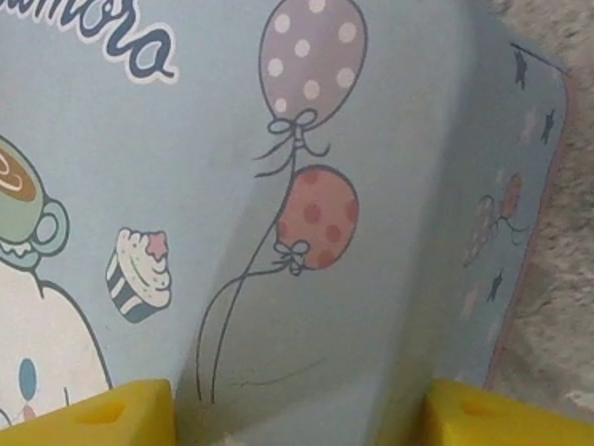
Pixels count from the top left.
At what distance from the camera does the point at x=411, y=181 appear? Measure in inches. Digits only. 2.8
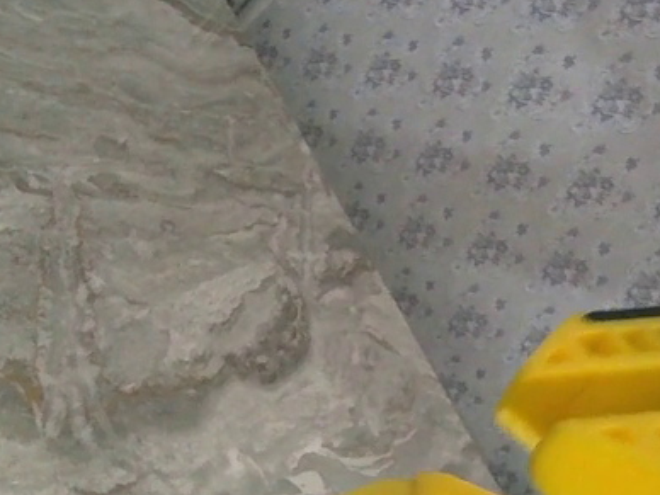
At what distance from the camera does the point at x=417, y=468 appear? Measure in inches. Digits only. 24.5
